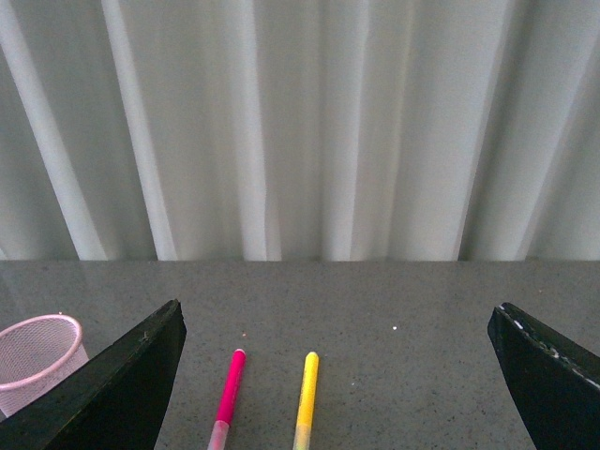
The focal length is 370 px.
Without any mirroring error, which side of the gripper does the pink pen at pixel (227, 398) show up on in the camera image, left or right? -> Left
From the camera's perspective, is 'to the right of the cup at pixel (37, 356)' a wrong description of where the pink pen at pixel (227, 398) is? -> No
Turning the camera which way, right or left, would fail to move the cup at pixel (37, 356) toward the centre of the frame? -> Right
